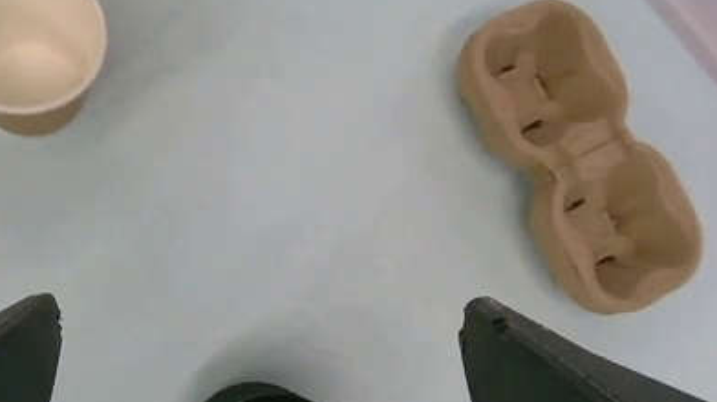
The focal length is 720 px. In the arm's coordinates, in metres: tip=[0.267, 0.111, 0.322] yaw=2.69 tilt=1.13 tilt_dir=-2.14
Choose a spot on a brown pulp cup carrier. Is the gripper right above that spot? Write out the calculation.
Brown pulp cup carrier: at (580, 154)
Where the gripper would land: (140, 363)
Offset right in the picture ≈ 0.273 m
Offset up in the picture ≈ 0.134 m
Picture right, in the arm's axes = (cos(yaw), sin(yaw)) = (cos(2.69), sin(2.69)) = (-0.900, 0.436)
Picture up, in the arm's axes = (-sin(yaw), cos(yaw)) = (-0.436, -0.900)
Move = offset right × picture right + offset up × picture up = 0.273 × (-0.900, 0.436) + 0.134 × (-0.436, -0.900) = (-0.304, -0.002) m
Target = tip + move = (0.267, 0.111) + (-0.304, -0.002) = (-0.037, 0.109) m
Distance to move = √((-0.304)² + (-0.002)²) = 0.304 m
Lined up (within 0.02 m)? 0.304 ≥ 0.02, so no
